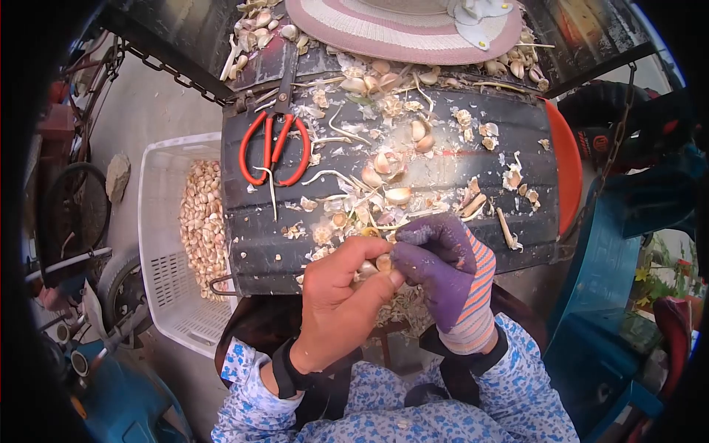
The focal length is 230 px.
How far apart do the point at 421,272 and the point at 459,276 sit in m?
0.029

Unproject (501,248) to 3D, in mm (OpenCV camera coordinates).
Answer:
(194, 34, 289)

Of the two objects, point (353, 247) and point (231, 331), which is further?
point (231, 331)

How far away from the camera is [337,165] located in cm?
27.2

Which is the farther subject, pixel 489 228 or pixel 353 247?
pixel 489 228

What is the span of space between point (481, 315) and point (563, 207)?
2.646ft

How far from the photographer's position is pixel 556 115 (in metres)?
0.533

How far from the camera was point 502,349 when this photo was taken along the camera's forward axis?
0.176m

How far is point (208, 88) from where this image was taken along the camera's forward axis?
8.48 inches

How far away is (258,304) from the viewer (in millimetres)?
371

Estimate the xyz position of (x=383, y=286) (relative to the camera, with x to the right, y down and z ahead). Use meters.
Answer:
(0.013, 0.048, 0.175)

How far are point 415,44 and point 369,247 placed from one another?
263mm

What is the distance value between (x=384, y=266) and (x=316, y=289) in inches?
2.38

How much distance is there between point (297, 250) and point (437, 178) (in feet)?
0.664

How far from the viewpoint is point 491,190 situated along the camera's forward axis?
0.927ft

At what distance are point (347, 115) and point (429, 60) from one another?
130 mm

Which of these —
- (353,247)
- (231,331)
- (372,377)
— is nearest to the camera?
(353,247)

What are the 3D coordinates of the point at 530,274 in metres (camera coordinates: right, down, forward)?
(0.656, 0.196, 0.733)

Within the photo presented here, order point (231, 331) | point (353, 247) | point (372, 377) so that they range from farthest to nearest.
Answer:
point (372, 377)
point (231, 331)
point (353, 247)

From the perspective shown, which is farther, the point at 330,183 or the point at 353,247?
the point at 330,183

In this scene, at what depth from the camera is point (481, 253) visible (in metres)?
0.158

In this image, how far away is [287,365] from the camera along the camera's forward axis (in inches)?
6.67

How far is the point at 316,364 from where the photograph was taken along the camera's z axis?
0.166 m
